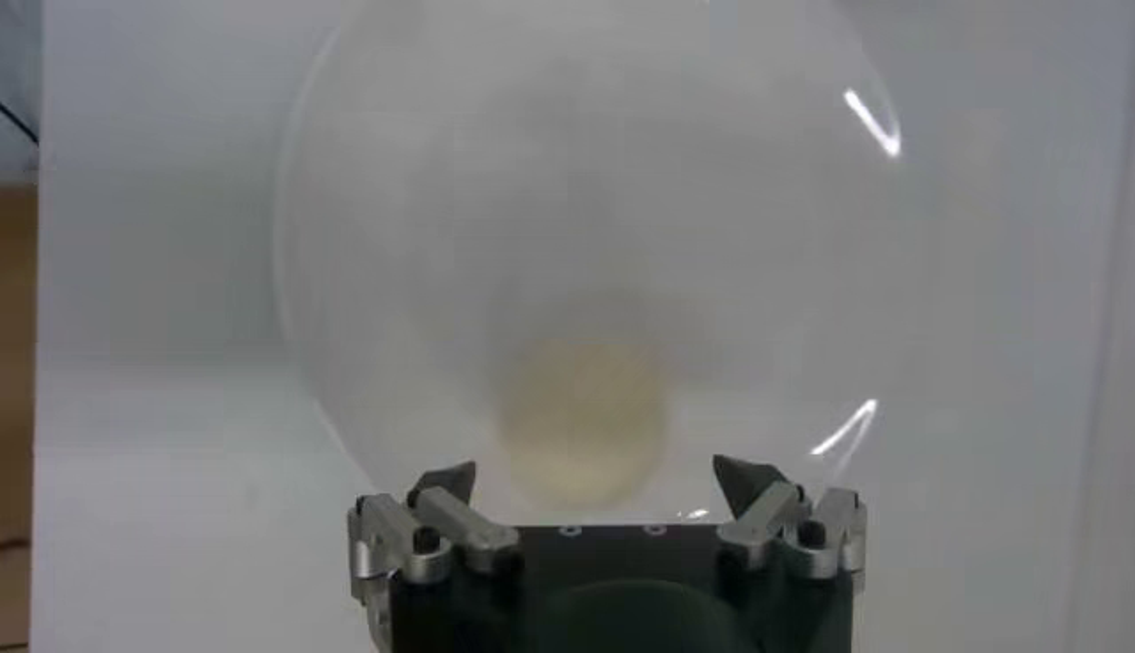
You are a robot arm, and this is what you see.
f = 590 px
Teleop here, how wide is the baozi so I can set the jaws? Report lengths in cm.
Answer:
It's about 8.5 cm across.
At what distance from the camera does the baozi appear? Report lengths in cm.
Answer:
I'd say 29.5 cm.
